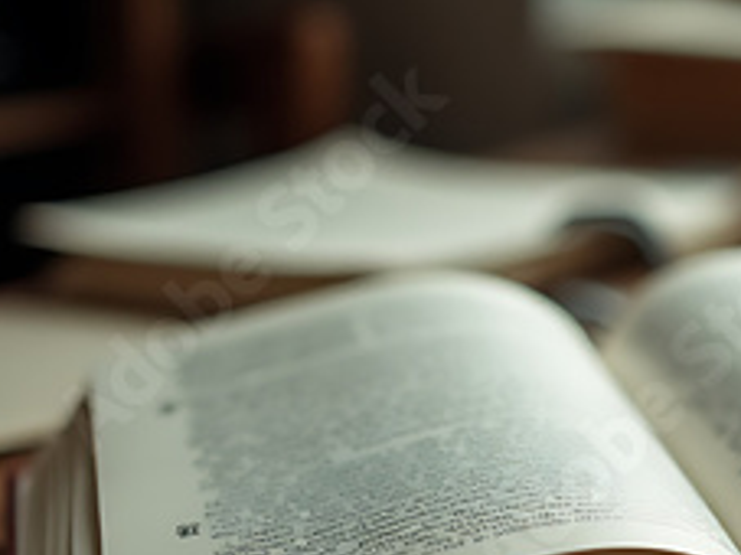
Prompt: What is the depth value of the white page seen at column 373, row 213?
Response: Approx. 88.2 cm.

